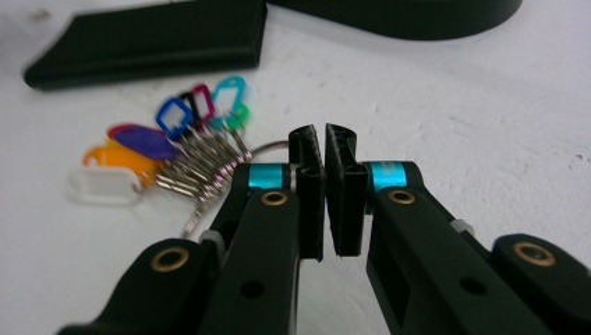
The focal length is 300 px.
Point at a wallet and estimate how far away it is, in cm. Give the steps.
Location: (198, 35)
Opposite edges: (45, 52), (263, 29)
Span in pixels = √((263 − 45)² + (52 − 29)²) = 219 px
True span ≈ 18.4 cm
Depth = focal length × true span / span in pixels = 300 × 18.4 / 219 = 25.2 cm
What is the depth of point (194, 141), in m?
0.17
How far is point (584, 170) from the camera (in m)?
0.14
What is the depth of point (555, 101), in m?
0.17
